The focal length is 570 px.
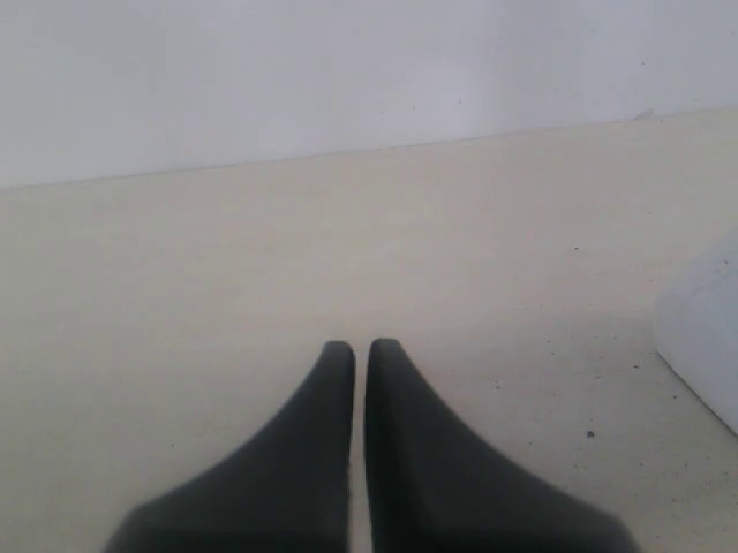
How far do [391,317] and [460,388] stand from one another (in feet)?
0.29

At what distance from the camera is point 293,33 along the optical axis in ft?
2.00

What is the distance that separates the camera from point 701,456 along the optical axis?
0.32m

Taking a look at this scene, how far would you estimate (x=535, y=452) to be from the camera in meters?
0.33

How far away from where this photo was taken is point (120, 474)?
0.35 meters

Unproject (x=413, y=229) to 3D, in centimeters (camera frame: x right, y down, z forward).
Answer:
(4.5, -2.0, 54.2)

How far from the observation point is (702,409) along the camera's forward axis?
0.34 m

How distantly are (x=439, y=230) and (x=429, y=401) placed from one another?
1.480ft

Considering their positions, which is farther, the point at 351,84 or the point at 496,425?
the point at 351,84

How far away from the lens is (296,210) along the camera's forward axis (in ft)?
1.96

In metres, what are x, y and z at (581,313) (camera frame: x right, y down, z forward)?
(0.159, 0.047, 0.422)

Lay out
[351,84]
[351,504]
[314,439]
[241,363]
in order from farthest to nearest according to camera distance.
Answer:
[351,84] → [241,363] → [351,504] → [314,439]

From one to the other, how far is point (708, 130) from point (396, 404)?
2.329ft

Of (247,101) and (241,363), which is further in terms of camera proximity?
(247,101)

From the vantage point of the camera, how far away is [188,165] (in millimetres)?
689

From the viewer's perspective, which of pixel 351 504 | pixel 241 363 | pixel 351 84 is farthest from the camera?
pixel 351 84

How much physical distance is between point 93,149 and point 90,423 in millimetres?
392

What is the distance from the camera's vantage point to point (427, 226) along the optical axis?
1.782 feet

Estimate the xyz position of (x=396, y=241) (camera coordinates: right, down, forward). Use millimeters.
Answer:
(27, -9, 527)

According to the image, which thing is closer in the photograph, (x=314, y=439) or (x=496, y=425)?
(x=314, y=439)

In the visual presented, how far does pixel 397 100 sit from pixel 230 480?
63.7 cm

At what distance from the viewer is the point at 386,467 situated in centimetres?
7.9

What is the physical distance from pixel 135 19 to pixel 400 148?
1.054 feet
